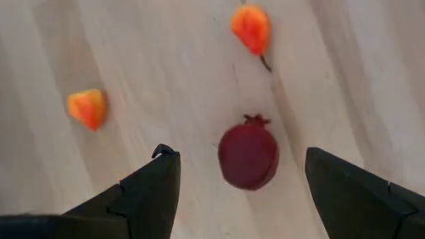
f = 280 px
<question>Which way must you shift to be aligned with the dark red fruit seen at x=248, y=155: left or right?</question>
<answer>right</answer>
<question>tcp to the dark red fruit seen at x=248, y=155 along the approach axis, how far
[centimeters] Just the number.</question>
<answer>6.2</answer>
